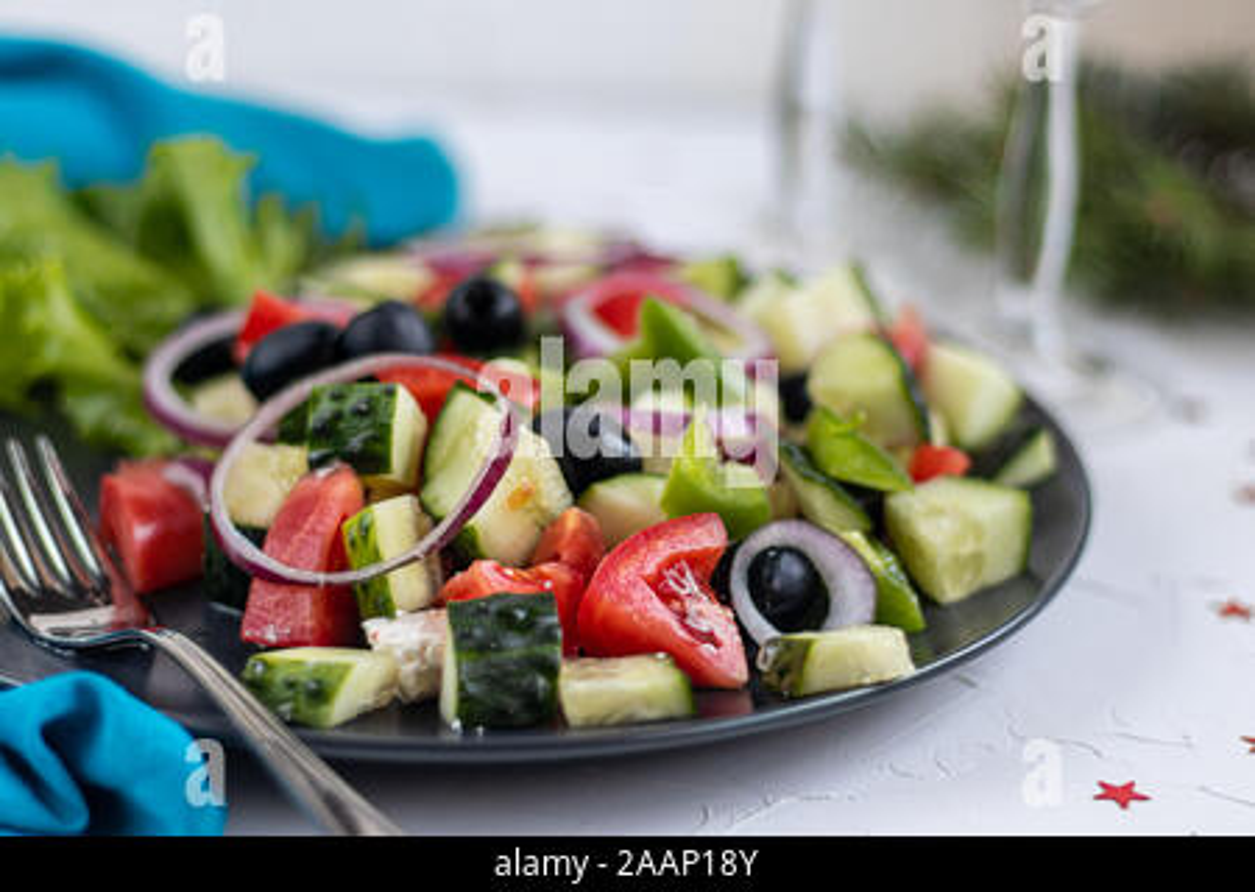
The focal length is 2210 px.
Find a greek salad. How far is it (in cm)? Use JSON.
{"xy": [570, 480], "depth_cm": 42.2}
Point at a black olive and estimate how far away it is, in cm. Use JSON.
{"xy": [587, 444], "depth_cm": 42.3}
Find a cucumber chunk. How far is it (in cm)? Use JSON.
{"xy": [511, 494], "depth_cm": 41.0}
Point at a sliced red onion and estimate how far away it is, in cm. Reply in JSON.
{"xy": [383, 567], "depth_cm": 39.5}
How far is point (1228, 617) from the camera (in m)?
0.452
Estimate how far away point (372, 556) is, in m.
0.398
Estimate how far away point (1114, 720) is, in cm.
41.0
